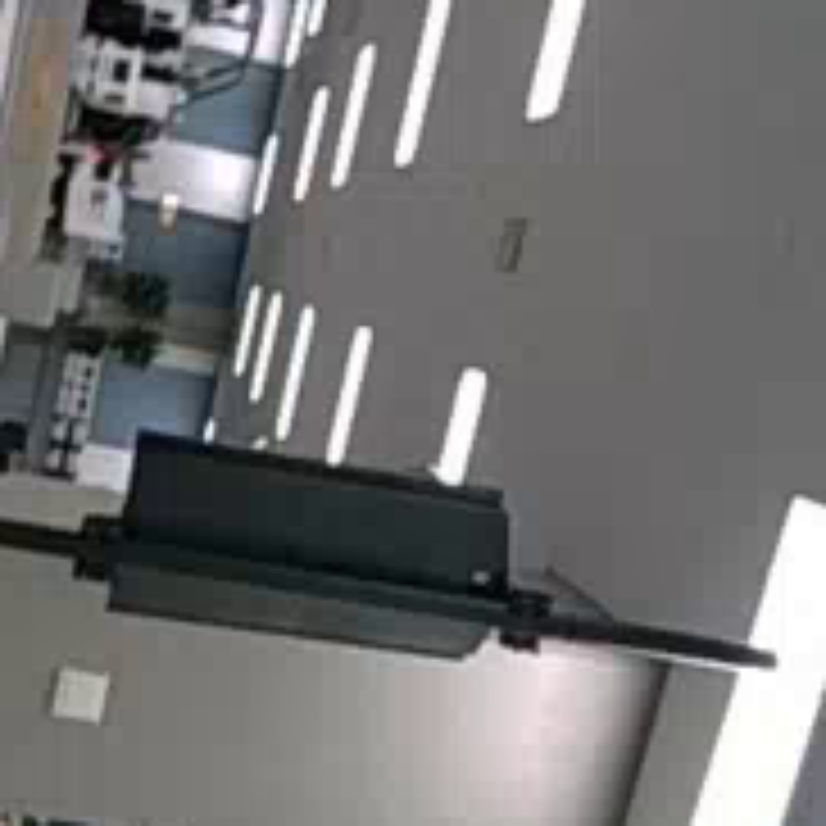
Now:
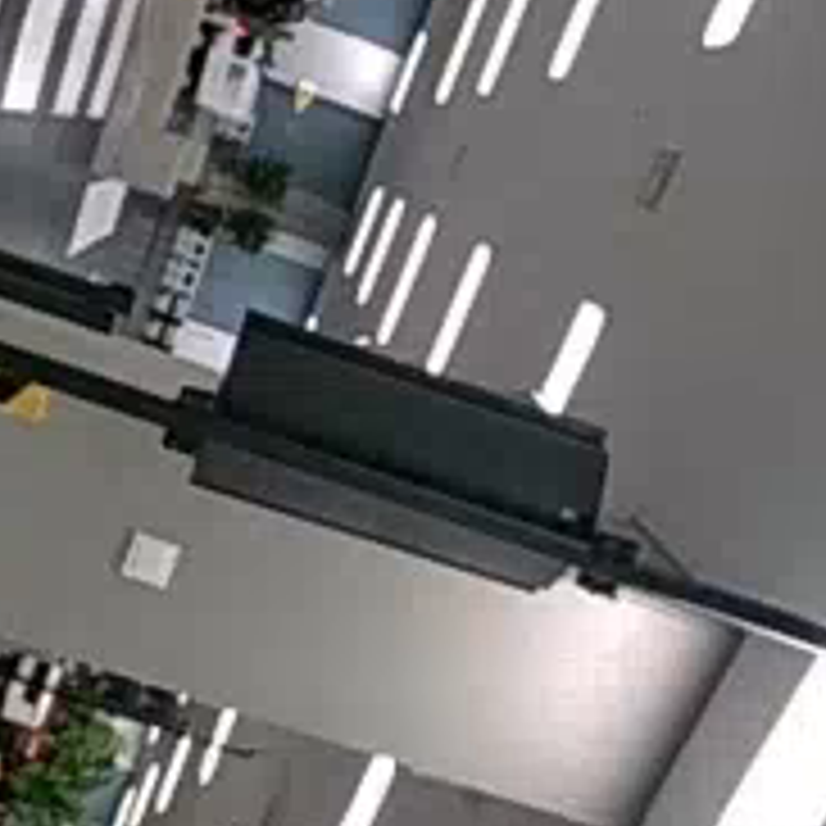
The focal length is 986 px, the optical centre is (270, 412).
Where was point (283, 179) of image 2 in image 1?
[162, 292]
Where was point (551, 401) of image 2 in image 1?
[448, 471]
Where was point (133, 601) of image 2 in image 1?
[70, 740]
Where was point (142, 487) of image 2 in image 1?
[60, 622]
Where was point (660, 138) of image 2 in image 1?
[506, 208]
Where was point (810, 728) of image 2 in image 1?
[746, 746]
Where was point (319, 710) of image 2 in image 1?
[278, 819]
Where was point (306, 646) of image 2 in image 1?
[251, 756]
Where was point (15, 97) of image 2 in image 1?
out of view
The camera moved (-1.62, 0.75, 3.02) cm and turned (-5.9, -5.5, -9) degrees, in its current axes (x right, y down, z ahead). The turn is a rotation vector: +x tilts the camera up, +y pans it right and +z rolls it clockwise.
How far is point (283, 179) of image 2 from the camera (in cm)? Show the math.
Same point in image 1: (162, 292)
Lens distortion: small
Without the rotation = (162, 292) rotated by (5.9, 5.5, 9) degrees = (284, 180)
Parallax in x = 284 - 283 = 1 px, too small to triangulate
Depth by eye ≈ 1121.3 cm
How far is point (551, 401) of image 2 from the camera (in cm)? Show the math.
Same point in image 1: (448, 471)
Lens distortion: small
Without the rotation = (448, 471) rotated by (5.9, 5.5, 9) degrees = (543, 405)
Parallax in x = 543 - 551 = -8 px, too small to triangulate
Depth by eye ≈ 440.7 cm
